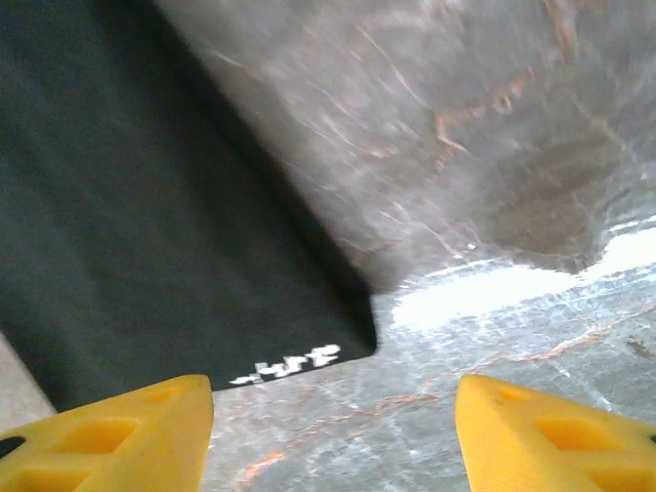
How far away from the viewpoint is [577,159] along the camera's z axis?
0.09m

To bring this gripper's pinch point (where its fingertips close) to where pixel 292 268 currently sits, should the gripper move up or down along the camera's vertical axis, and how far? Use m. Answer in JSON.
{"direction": "up", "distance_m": 0.027}

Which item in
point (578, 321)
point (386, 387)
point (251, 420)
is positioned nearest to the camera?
point (578, 321)

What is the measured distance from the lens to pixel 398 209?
11.3 centimetres

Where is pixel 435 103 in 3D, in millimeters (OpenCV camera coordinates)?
(24, -33, 94)

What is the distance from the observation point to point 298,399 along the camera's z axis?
181 millimetres

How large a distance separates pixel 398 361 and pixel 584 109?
0.318 feet

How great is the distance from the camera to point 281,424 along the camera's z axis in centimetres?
19.9

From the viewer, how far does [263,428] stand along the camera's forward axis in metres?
0.21

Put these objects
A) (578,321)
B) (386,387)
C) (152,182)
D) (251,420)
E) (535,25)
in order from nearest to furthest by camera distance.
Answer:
1. (535,25)
2. (578,321)
3. (152,182)
4. (386,387)
5. (251,420)

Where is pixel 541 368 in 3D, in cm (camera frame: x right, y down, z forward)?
(6.3, 3.8, 12.0)

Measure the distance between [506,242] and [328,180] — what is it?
0.05 meters

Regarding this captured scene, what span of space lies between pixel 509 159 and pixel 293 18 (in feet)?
0.20

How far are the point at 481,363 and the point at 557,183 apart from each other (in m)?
0.06

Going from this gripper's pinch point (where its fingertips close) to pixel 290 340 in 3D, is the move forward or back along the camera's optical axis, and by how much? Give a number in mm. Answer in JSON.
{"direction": "forward", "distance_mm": 39}

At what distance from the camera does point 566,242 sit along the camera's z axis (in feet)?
0.32

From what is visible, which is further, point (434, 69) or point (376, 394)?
point (376, 394)

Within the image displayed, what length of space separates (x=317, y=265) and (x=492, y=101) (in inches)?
2.73

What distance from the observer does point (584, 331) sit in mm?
108

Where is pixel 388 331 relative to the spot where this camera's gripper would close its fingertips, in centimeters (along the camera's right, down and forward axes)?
(1.9, -0.5, 4.4)

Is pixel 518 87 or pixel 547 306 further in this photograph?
pixel 547 306

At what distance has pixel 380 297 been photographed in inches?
5.17

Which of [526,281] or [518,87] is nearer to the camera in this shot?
[518,87]

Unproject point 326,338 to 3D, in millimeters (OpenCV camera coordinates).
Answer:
(-2, 30, 126)

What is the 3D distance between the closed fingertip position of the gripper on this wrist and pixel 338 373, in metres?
0.07

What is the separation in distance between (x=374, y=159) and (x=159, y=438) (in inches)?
3.15

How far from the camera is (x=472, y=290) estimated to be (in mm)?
116
